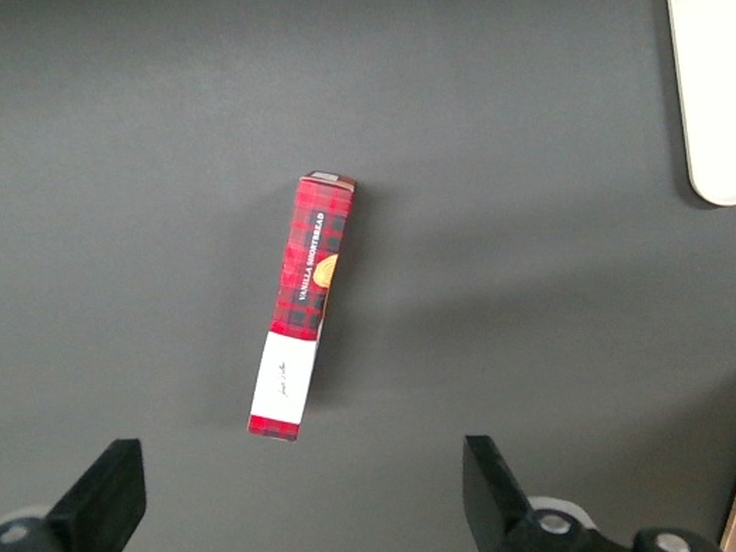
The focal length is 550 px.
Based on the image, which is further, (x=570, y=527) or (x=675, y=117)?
(x=675, y=117)

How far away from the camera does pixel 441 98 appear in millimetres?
480

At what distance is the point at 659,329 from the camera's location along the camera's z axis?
534 millimetres

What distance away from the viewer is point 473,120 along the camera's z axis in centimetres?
48.5

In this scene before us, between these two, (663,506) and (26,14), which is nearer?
(26,14)

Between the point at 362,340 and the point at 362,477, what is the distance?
0.149 metres

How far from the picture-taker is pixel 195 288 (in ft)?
1.684

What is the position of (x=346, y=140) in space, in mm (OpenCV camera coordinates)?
(-19, -121, 486)

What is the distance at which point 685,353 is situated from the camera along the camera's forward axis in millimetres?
541

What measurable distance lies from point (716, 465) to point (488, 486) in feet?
1.868

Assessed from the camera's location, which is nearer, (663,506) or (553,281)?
(553,281)

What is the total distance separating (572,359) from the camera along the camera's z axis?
0.539 m

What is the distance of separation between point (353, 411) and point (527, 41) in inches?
14.79

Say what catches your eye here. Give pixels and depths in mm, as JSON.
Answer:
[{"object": "box", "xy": [305, 300], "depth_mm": 415}]

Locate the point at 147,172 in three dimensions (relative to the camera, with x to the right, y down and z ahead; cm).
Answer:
(-20.1, -9.4, 48.6)

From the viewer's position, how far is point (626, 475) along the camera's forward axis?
56.9 cm

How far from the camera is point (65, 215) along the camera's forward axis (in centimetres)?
49.2

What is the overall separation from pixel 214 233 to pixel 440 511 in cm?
36.5
